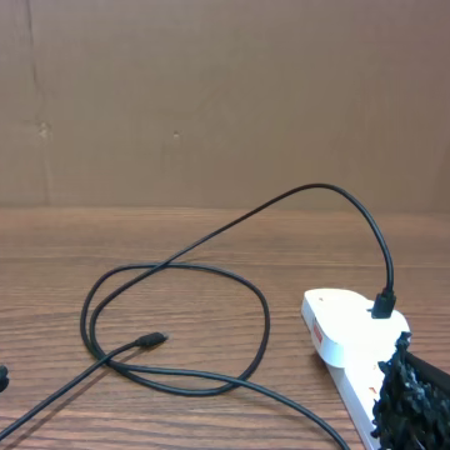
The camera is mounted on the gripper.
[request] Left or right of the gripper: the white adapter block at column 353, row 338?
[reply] right
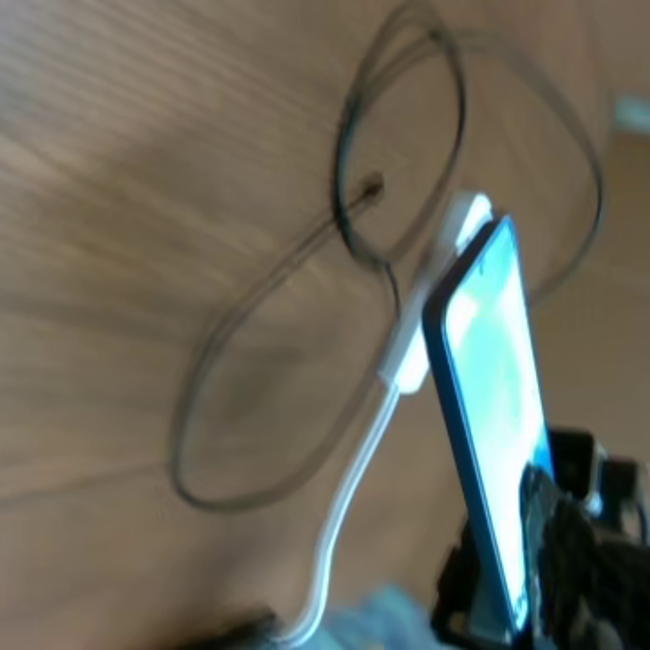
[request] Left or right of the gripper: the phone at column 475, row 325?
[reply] right
